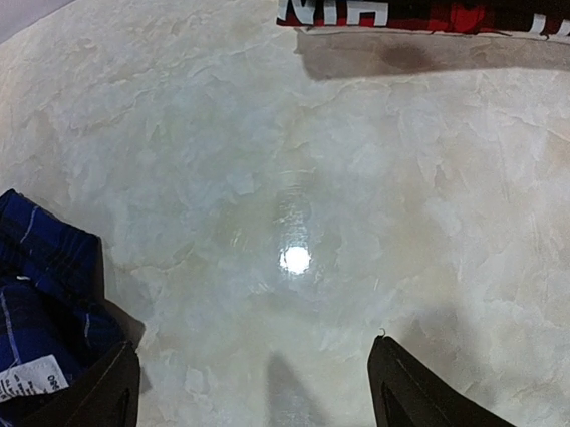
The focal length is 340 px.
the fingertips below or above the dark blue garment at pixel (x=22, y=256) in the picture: below
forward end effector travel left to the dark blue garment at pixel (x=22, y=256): 12.1 cm
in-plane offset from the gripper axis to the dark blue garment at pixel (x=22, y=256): left: 18.2 cm, then down: 5.9 cm
